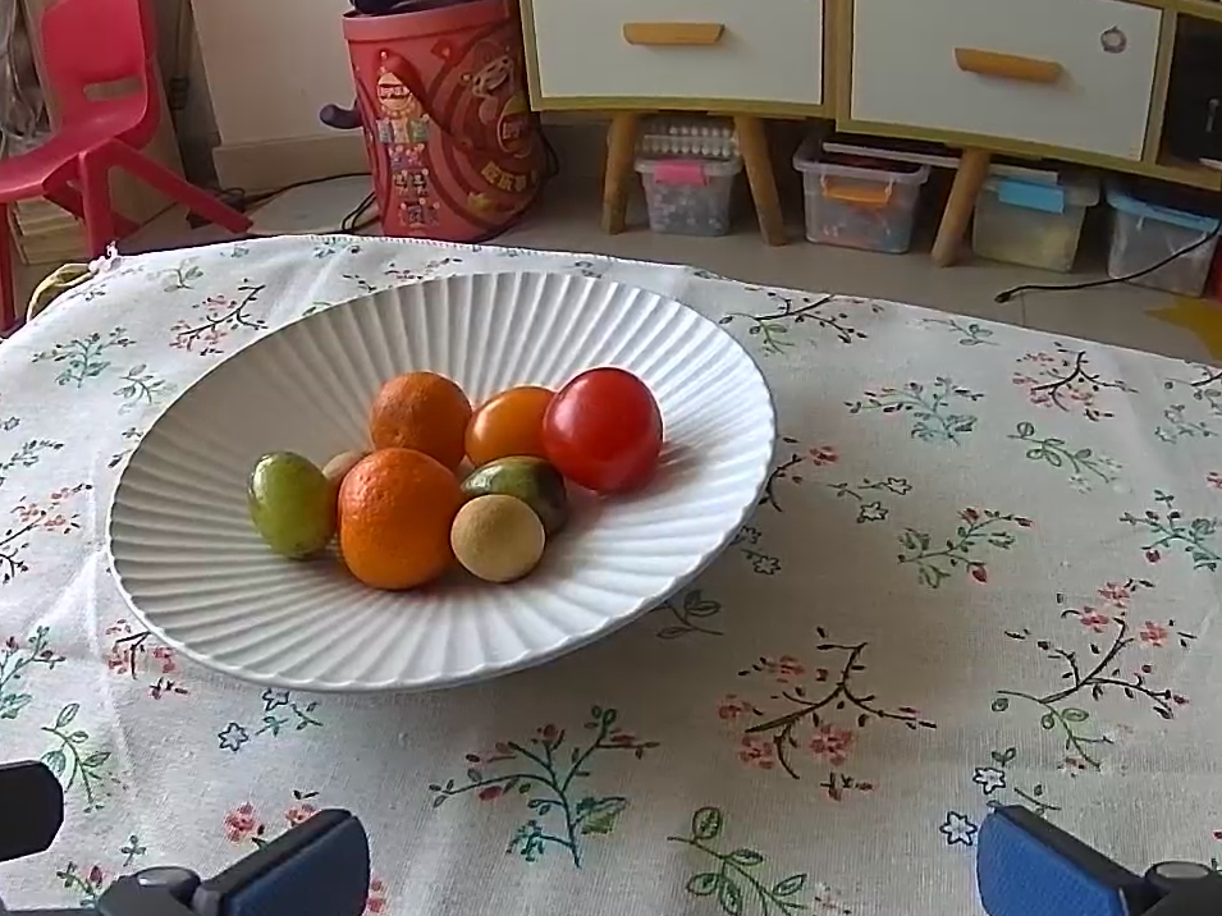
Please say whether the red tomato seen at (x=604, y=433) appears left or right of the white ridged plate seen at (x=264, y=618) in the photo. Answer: right
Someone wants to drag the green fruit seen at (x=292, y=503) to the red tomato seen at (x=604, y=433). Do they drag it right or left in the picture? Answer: right
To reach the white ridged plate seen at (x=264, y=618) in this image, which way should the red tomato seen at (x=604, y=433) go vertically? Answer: down
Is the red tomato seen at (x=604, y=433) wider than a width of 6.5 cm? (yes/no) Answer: no
